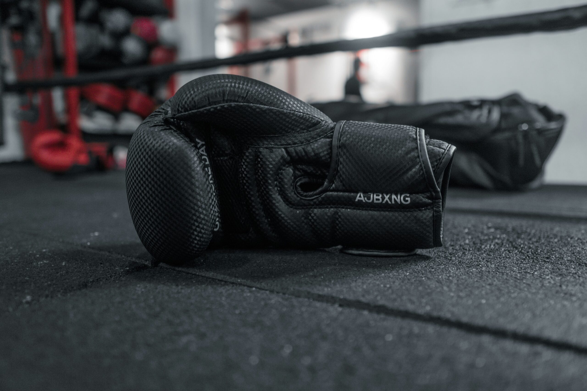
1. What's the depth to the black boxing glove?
Close to 46.6 cm.
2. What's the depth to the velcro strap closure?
Close to 44.9 cm.
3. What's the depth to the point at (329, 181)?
Close to 46.3 cm.
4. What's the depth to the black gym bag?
Close to 87.8 cm.
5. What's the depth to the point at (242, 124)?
Close to 45.4 cm.
